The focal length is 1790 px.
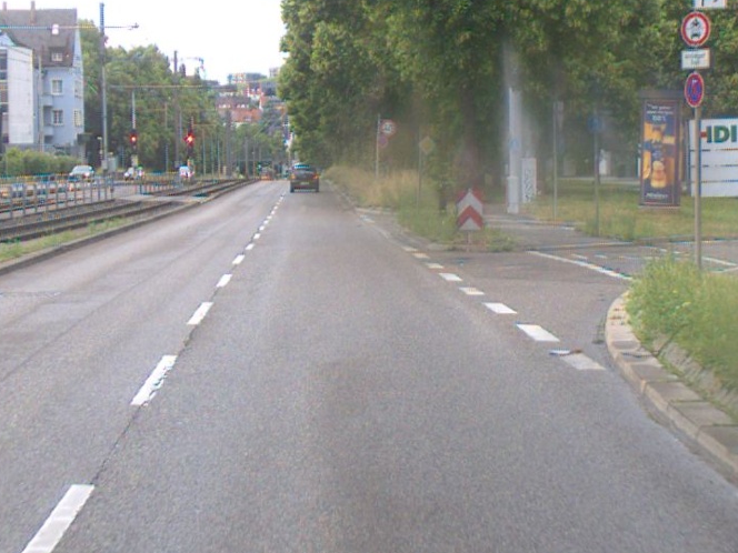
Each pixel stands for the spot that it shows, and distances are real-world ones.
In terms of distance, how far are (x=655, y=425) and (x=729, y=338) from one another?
7.51ft

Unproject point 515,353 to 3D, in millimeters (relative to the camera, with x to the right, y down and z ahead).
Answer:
(1238, 621, 15226)

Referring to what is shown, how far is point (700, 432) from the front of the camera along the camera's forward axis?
35.1ft

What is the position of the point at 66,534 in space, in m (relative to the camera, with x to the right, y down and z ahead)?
(-1.31, 1.06, 7.80)

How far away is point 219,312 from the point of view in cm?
1897

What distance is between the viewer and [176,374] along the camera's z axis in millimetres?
13474

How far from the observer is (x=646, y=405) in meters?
12.2

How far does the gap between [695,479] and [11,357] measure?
7.19 m

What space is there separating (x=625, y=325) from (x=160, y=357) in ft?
16.2

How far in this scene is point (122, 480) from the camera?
9.13m

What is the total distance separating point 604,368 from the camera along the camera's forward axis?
14462 millimetres

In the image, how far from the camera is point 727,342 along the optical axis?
12.9m

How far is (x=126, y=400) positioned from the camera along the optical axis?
486 inches

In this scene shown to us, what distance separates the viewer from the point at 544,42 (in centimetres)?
3707

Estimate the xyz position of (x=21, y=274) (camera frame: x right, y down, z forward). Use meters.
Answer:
(-5.18, -0.03, 26.73)
